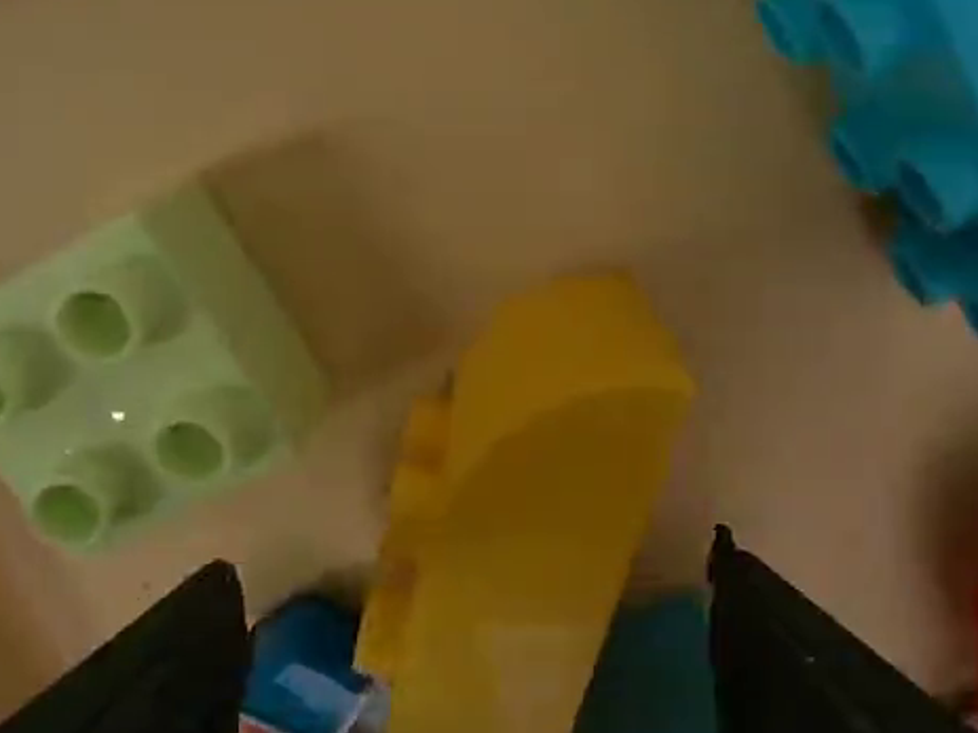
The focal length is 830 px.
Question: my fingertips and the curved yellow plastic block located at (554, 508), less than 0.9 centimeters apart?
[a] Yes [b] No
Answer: [b]

